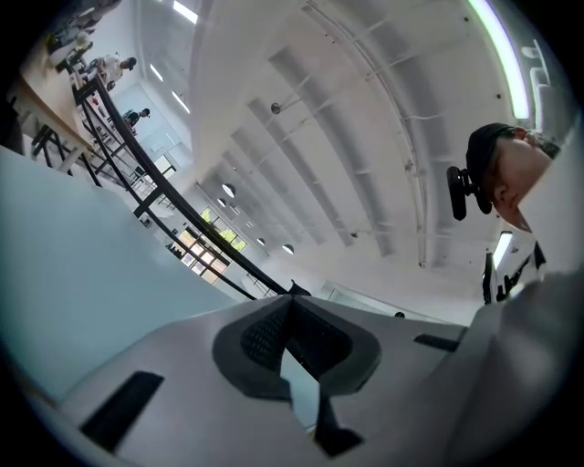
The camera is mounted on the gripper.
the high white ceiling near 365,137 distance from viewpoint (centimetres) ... 194
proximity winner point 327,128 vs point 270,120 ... point 327,128
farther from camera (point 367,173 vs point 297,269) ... point 297,269
